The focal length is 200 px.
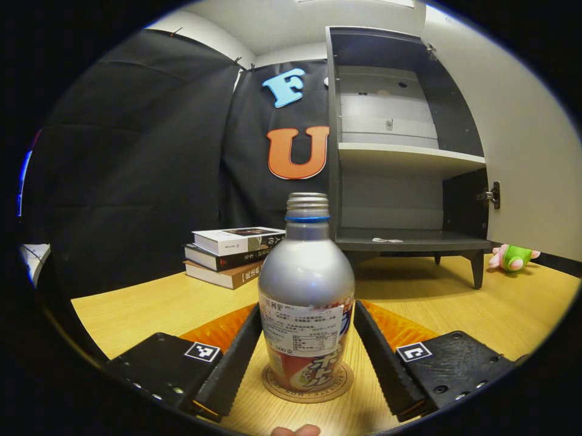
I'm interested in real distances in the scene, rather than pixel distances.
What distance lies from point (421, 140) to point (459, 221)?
33.8 cm

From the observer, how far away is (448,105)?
33.5cm

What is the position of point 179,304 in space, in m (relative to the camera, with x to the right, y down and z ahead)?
(-0.227, 0.190, 0.303)

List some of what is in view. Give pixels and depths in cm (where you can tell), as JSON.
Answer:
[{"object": "plush toy", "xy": [513, 256]}, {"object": "round coaster", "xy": [308, 396]}, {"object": "dark cabinet", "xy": [407, 239]}, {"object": "table", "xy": [128, 308]}, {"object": "silver bottle", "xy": [305, 284], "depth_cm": 9.9}]

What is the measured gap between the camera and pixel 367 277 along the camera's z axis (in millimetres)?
478

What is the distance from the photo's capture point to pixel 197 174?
2.604ft

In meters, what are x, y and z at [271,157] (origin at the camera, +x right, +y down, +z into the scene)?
(-0.095, -0.312, 0.849)

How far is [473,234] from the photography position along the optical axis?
11.99 inches

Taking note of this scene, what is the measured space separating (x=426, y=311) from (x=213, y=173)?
3.203 ft

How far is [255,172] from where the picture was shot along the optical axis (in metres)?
0.874

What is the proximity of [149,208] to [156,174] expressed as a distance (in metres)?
0.155

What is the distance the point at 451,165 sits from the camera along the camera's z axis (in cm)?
30.8

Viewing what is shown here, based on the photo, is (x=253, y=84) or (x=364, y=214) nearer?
(x=364, y=214)

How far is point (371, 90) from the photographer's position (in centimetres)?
54.2

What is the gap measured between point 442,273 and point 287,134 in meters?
0.888

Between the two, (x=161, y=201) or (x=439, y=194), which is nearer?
(x=439, y=194)

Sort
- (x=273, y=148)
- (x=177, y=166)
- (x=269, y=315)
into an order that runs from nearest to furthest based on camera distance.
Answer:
(x=269, y=315) < (x=177, y=166) < (x=273, y=148)

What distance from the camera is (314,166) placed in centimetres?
78.7
